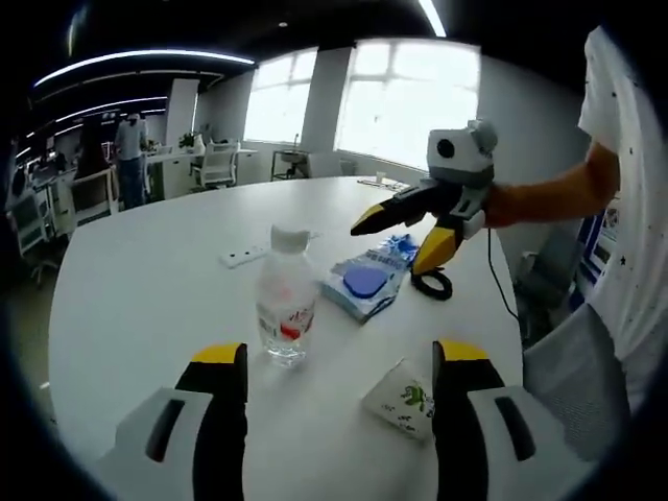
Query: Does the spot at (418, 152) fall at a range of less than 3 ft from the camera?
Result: no
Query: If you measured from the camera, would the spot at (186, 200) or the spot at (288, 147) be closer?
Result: the spot at (186, 200)
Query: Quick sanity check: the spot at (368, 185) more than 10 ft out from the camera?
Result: no
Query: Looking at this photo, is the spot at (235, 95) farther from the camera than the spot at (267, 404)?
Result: yes
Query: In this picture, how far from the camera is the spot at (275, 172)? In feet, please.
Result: ~10.6 ft
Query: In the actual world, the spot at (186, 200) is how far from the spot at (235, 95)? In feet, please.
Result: ~15.8 ft
